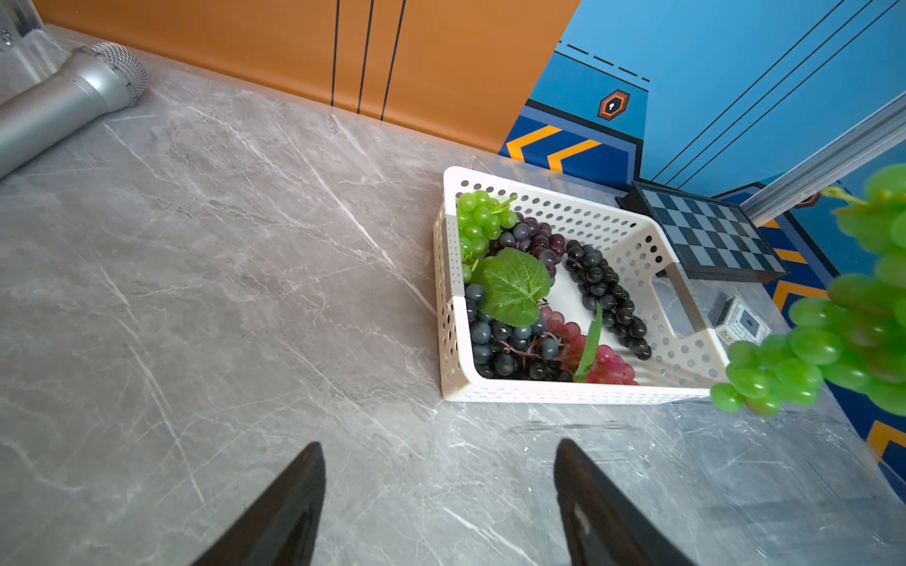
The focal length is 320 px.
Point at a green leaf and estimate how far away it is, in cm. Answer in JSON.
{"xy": [514, 278], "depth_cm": 29.7}
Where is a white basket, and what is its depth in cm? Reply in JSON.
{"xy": [684, 368], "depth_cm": 34.9}
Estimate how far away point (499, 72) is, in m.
0.448
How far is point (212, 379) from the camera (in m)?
0.236
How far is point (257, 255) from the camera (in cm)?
29.5
